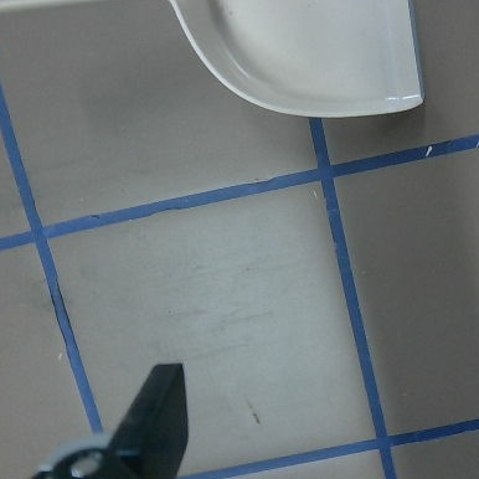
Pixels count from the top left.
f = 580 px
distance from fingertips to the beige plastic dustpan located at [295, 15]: 33.6 centimeters
